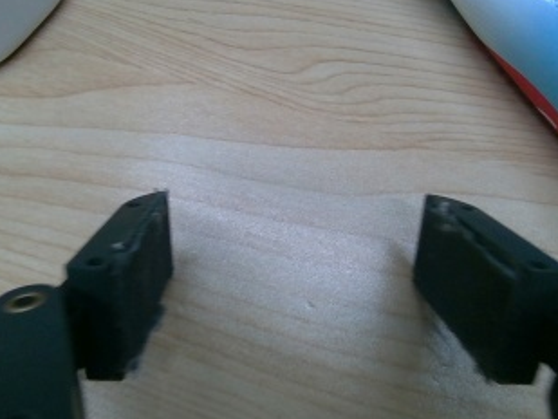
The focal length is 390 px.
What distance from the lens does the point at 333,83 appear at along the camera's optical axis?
0.138 metres

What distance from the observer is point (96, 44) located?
0.142m

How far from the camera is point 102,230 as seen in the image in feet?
0.237

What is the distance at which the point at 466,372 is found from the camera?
98 mm

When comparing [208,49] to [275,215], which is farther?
[208,49]

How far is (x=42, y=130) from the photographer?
0.407 ft

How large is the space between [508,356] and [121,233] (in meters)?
0.071

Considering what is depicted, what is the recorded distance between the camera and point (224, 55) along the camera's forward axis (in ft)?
0.467

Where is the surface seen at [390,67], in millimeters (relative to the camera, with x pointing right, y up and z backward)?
(40, 51, -143)

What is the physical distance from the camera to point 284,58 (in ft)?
0.467

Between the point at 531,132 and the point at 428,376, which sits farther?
the point at 531,132

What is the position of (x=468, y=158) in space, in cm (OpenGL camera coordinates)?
(6.0, 1.6, -12.6)

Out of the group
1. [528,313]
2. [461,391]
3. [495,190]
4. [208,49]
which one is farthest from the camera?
[208,49]

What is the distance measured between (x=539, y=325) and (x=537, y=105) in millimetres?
88

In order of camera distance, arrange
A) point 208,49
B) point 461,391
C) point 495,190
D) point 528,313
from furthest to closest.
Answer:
point 208,49
point 495,190
point 461,391
point 528,313

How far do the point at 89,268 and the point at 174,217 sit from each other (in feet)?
0.173

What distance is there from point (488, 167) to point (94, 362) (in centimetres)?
12.0

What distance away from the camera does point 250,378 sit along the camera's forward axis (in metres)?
0.095

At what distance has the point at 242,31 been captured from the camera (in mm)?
148

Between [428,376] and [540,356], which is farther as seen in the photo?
[428,376]

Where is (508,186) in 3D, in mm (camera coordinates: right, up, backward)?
(70, 7, -122)

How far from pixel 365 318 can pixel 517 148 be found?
0.252 feet
